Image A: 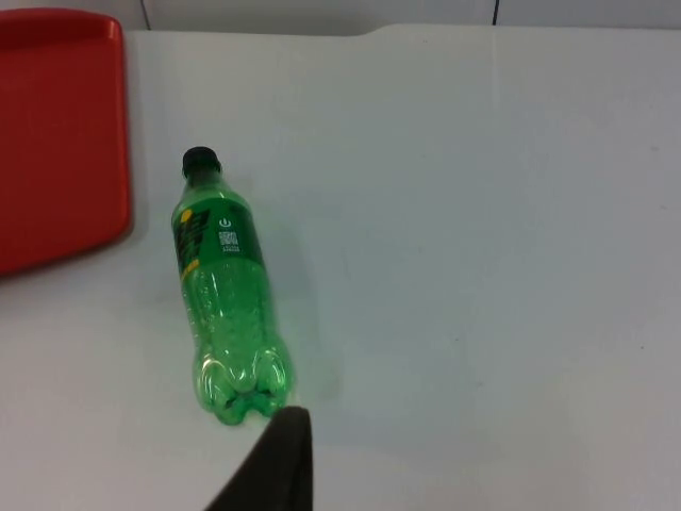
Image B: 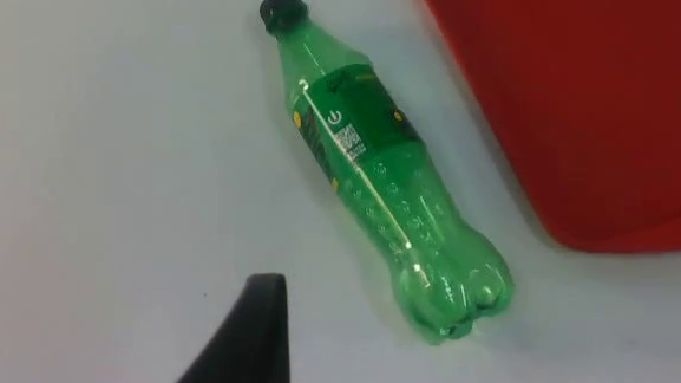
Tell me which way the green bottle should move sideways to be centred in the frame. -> Left.
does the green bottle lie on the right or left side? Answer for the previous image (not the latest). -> Left.
